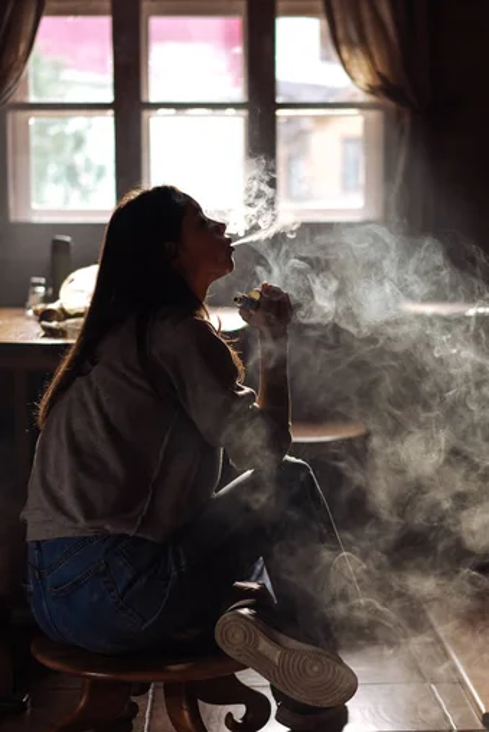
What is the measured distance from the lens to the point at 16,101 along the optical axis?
197 inches

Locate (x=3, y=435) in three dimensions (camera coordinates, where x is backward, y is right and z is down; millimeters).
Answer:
(-3888, -872, 254)

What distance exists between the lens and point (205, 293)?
231 centimetres

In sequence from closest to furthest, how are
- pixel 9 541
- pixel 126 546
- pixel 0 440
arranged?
pixel 126 546 < pixel 9 541 < pixel 0 440

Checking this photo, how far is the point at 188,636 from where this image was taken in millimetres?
2192

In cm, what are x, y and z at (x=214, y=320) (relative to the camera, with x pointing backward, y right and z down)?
(-331, -9, -14)

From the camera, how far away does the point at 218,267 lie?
2.25m

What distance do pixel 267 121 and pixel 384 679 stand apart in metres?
2.87

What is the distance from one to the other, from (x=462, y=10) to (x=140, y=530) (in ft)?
11.6

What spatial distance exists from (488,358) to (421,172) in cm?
137

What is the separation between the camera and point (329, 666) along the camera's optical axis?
2141 mm

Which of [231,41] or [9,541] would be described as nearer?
[9,541]

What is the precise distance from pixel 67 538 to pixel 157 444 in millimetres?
265

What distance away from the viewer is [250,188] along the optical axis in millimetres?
5265

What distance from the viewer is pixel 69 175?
16.7 feet

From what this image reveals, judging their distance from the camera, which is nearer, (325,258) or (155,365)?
(155,365)

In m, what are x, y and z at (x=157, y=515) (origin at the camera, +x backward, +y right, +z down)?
(-2.14, -0.17, 0.30)

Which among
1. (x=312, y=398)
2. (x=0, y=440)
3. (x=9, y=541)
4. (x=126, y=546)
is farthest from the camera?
(x=312, y=398)

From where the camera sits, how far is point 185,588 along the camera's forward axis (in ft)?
6.95

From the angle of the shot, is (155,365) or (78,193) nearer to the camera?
(155,365)

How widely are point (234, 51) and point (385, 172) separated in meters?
0.91

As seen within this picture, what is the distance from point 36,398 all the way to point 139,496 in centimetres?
117

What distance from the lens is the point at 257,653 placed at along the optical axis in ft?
6.93
